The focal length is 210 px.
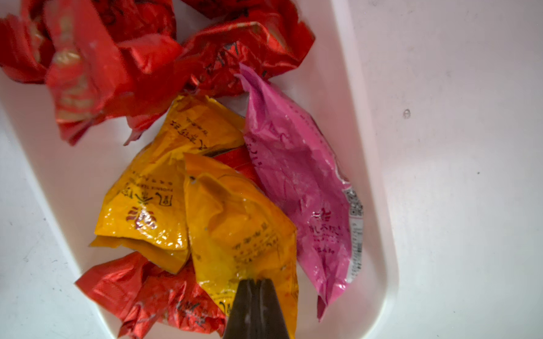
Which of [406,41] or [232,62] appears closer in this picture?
[232,62]

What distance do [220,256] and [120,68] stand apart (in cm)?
8.1

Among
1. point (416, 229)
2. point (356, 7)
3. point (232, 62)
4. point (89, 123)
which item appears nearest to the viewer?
point (89, 123)

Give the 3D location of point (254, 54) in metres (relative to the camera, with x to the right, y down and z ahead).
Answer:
(-0.009, -0.057, 0.110)

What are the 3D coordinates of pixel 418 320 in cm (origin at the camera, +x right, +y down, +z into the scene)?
(12.3, 11.8, 17.5)

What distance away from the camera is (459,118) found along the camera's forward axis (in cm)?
14.8

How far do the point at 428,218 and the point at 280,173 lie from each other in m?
0.13

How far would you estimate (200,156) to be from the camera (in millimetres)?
106

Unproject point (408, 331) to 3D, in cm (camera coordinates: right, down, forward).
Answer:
(11.7, 13.0, 17.8)

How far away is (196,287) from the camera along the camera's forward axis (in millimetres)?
120

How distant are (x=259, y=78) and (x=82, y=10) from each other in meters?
0.07

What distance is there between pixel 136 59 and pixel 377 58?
14.2 centimetres

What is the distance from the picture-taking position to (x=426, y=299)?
0.17 m

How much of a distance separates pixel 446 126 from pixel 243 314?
17.0 cm

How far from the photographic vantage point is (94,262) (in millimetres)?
118

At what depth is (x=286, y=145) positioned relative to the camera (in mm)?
108

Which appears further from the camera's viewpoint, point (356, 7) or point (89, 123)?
point (356, 7)

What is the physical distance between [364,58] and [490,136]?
0.328 feet

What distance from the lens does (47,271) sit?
18.6 centimetres

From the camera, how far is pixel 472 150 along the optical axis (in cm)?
15.1

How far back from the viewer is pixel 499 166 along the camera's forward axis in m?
0.15

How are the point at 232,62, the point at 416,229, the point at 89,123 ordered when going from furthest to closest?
the point at 416,229
the point at 232,62
the point at 89,123
